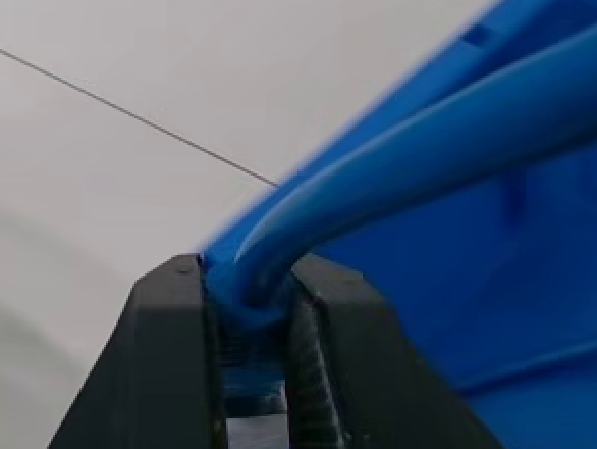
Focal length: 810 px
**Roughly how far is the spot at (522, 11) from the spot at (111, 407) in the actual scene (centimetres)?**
15.6

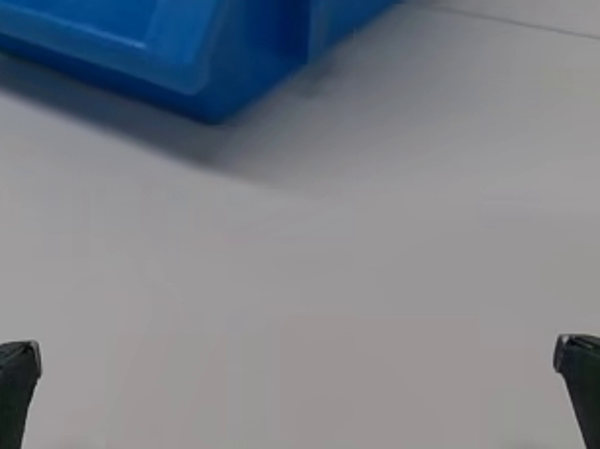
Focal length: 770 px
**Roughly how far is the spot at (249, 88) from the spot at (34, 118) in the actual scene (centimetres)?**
6.0

